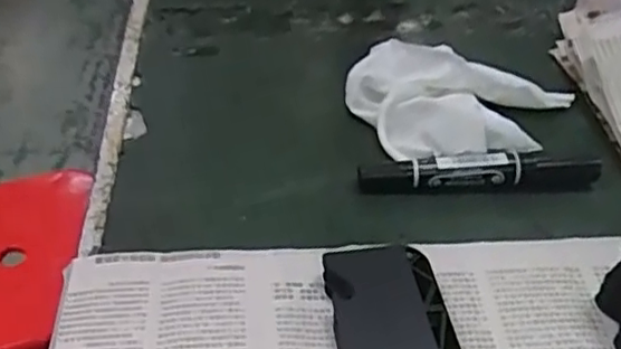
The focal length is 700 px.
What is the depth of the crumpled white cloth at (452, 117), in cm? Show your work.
Edges: (346, 77), (572, 102)
Real size ~ 15.1 cm
Size in the image = sqrt((572 - 346)**2 + (102 - 77)**2) = 227 px
Depth = focal length * real size / size in the image = 700 * 15.1 / 227 = 46.6 cm
